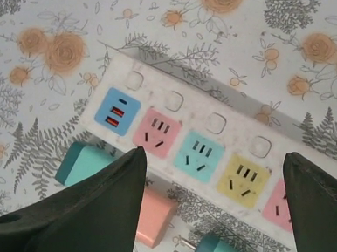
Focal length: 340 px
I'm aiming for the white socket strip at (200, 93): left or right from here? Left.
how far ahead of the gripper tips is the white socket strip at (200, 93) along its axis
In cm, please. Roughly 12.2 cm.
